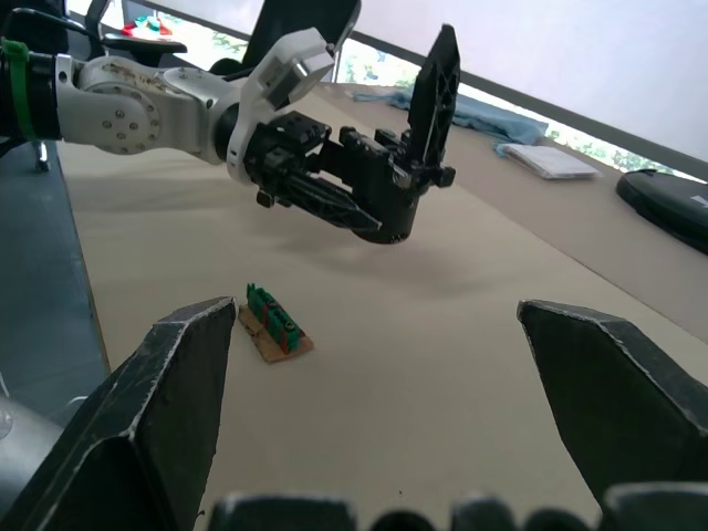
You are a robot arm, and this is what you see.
(1) What's the range from the camera to pixel (447, 291)? Tell me briefly.
Solution: That's 32.7 cm.
(2) What's the range from the camera to pixel (424, 316)? Tell me briefly.
Solution: That's 29.5 cm.
(3) What's the range from the camera to pixel (300, 454)? Tell me briefly.
Solution: That's 19.5 cm.
(4) What's the range from the camera to pixel (259, 238)? Tell me briefly.
Solution: That's 33.7 cm.
(5) What's the range from the camera to pixel (647, 77)? Tell me briefly.
Solution: That's 82.6 cm.
(6) What's the range from the camera to pixel (282, 102)? Tell me briefly.
Solution: That's 29.6 cm.
(7) Can you tell how far pixel (548, 177) is from the camera? Tell me briefly.
Solution: Its depth is about 61.1 cm.
(8) Based on this photo, what's the distance between pixel (424, 316) and pixel (300, 454)? Tell me briefly.
Solution: Approximately 13.2 cm.
